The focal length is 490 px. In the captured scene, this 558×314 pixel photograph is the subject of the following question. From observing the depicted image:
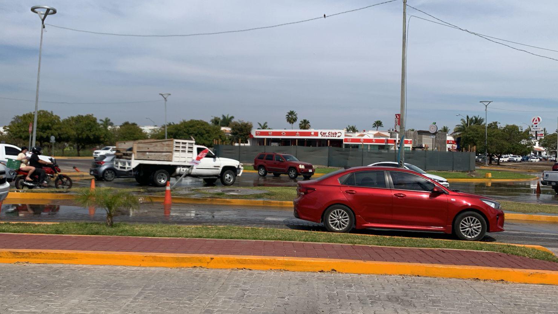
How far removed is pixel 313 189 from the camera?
1033 centimetres

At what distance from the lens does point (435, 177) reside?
23.3 m

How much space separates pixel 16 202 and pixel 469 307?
45.8 feet

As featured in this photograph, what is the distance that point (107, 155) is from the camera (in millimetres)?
24664

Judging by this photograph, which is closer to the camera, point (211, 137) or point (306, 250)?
point (306, 250)

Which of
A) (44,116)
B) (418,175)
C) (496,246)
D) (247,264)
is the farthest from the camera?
(44,116)

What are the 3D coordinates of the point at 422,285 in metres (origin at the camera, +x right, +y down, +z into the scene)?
(1.93, 1.72, 6.59)

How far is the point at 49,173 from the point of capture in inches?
703

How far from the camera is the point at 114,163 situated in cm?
2321

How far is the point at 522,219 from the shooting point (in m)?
15.2

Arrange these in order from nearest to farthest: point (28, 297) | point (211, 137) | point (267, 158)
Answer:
1. point (28, 297)
2. point (267, 158)
3. point (211, 137)

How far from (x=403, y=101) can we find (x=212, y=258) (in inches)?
668

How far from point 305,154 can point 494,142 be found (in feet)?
116

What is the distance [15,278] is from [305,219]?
19.0ft

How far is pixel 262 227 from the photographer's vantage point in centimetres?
1108

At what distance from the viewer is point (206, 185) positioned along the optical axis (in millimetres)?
22744

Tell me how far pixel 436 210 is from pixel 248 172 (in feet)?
88.2

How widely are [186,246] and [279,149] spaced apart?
3973 cm

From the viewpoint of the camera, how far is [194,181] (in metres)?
25.6

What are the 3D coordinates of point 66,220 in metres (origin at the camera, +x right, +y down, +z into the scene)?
(-5.01, 1.49, 11.39)

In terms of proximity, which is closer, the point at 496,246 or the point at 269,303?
the point at 269,303

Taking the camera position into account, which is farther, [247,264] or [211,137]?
[211,137]

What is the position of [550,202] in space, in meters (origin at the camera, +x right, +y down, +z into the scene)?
(11.81, 1.96, 21.38)
